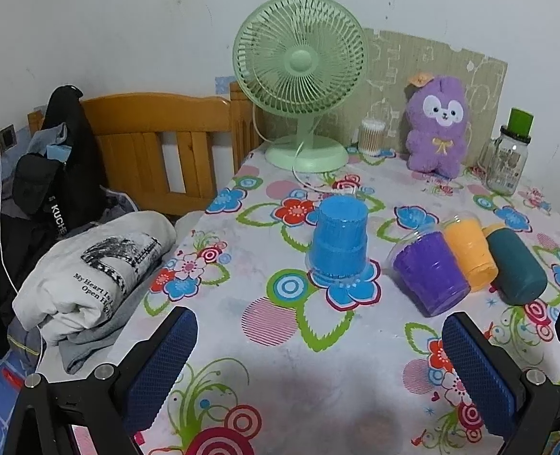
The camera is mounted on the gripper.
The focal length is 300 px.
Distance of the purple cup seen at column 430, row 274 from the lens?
Roughly 10.5 in.

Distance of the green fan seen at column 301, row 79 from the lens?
Roughly 16.4 in.

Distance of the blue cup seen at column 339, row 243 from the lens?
Roughly 11.9 in.

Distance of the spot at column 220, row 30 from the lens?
Roughly 22.5 in.

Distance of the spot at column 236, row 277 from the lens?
Roughly 13.3 in.

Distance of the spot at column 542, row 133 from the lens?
Roughly 19.7 in.

